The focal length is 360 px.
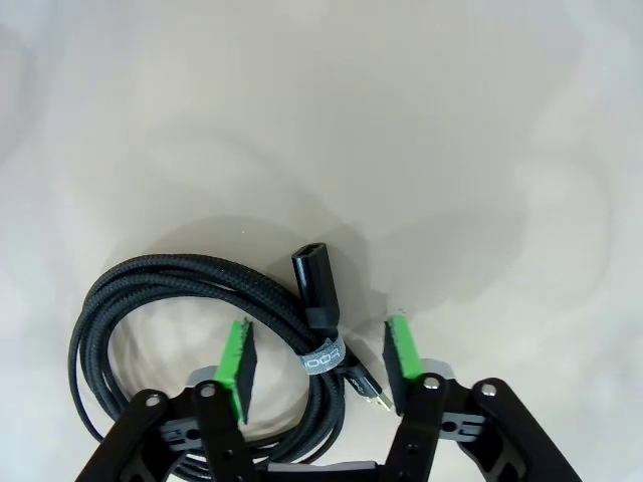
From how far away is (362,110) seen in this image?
12.7 centimetres

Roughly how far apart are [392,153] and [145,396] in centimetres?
12.0

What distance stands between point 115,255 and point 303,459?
0.15 meters

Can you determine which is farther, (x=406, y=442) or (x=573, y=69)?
(x=573, y=69)

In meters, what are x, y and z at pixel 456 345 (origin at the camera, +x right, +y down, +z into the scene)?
(0.065, 0.048, 0.163)

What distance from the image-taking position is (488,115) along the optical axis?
12.8cm

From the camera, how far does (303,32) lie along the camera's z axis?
117mm

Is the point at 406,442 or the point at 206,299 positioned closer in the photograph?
the point at 406,442

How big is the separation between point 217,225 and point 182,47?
71 millimetres

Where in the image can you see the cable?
[201,276]

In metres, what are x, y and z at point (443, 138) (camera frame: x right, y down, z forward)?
(0.047, -0.042, 0.131)

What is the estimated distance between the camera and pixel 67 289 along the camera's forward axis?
0.15 metres

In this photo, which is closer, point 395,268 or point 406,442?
point 406,442

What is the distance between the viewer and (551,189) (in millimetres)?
139

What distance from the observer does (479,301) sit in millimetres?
155

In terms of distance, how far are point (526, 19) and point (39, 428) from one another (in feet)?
1.22

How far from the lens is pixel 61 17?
0.10 metres

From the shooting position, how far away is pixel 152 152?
129 millimetres
